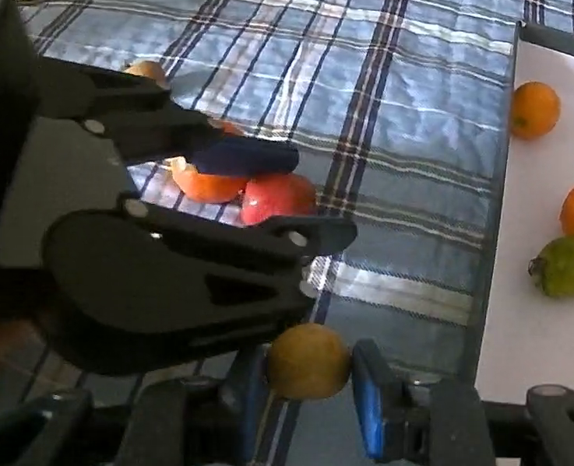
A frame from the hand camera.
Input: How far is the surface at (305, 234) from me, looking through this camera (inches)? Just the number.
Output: 8.2
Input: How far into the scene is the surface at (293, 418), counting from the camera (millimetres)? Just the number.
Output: 204
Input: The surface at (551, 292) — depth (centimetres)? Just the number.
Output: 22.5
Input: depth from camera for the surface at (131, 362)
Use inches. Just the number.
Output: 5.3
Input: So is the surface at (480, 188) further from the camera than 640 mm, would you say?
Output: Nope.
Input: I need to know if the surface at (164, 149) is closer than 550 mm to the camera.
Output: Yep.
